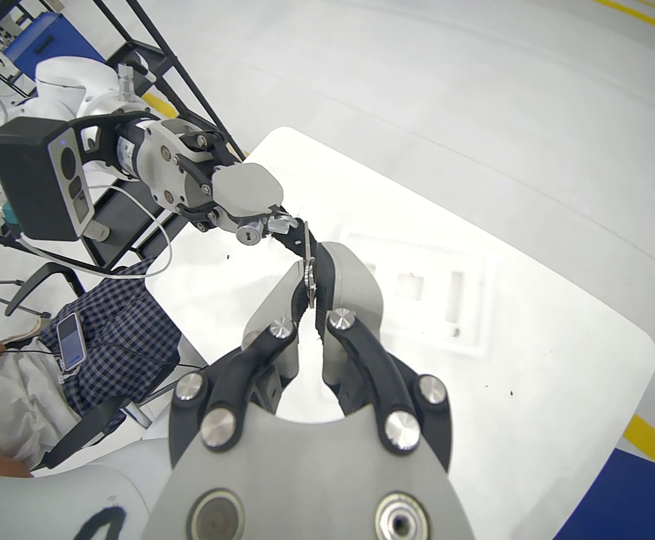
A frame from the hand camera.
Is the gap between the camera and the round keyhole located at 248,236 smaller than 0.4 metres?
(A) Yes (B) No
A
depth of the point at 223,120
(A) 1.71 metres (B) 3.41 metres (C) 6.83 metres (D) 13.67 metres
A
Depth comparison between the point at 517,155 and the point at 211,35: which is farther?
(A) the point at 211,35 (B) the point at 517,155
A
